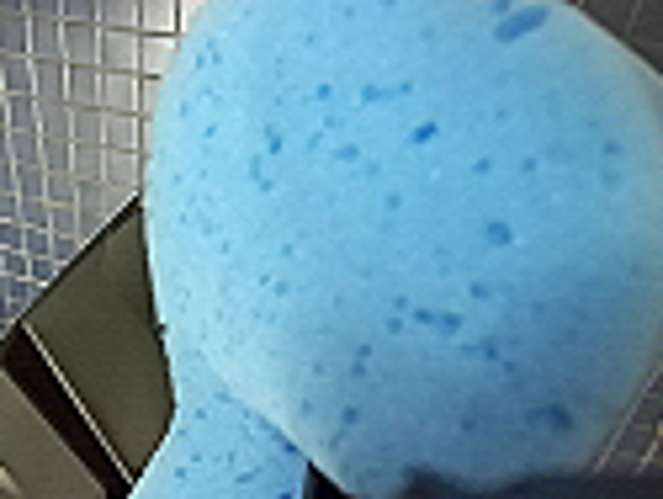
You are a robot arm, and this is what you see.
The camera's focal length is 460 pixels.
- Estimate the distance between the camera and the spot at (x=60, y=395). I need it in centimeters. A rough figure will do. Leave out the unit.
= 47
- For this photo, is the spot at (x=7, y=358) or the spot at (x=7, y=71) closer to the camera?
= spot at (x=7, y=358)
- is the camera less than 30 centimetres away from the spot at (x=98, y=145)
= No
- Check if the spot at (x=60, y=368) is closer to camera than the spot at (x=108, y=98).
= Yes
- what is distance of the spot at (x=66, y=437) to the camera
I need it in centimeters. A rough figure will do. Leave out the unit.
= 46
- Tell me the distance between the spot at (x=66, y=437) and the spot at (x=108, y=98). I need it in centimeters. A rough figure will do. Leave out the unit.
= 41
